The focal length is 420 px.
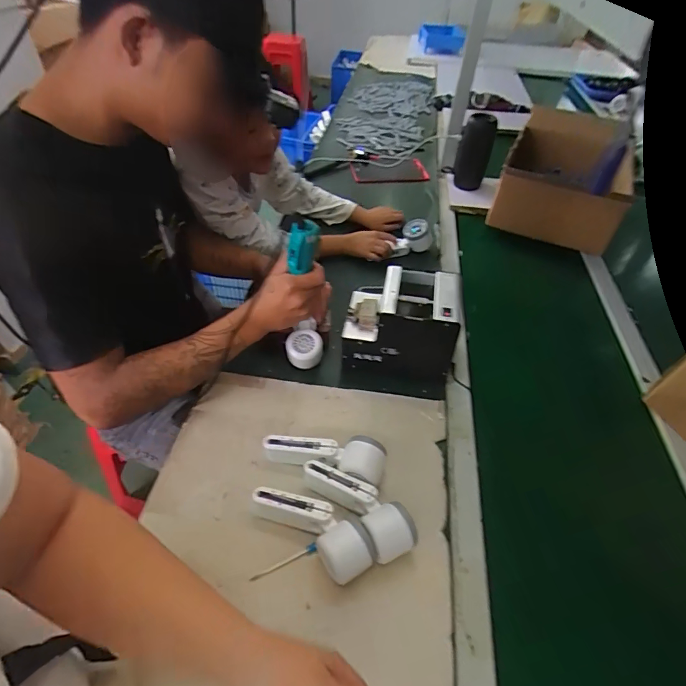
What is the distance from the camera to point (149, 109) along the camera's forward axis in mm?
550

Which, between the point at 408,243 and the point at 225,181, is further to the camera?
the point at 408,243

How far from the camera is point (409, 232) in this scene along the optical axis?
38.15 inches

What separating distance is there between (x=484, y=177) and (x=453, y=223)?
0.211m

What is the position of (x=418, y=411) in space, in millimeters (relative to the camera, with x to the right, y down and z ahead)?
(120, 110, 675)

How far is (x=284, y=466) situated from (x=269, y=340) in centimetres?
24.0

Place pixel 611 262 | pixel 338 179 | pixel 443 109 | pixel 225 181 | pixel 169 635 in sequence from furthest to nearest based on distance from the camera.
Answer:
pixel 443 109 → pixel 338 179 → pixel 611 262 → pixel 225 181 → pixel 169 635

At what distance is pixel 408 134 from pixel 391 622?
1475mm

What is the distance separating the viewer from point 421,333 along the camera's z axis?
65.0 cm

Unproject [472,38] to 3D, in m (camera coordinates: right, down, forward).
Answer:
(0.332, -0.779, 1.082)

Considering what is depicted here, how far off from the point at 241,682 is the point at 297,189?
3.227 ft

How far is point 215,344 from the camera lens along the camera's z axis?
0.626m

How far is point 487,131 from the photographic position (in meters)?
1.073

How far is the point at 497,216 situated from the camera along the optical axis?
1.030 m

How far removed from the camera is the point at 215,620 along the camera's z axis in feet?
1.027

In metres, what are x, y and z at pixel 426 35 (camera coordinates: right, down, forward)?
(0.423, -1.556, 2.136)

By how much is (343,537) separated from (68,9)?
7.185ft

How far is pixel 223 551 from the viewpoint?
522mm

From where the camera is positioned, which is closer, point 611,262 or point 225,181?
point 225,181

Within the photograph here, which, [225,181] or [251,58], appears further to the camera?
[225,181]

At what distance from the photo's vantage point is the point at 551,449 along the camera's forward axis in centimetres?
75.1

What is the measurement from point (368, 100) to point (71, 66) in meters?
1.380

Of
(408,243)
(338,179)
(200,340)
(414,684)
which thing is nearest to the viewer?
(414,684)
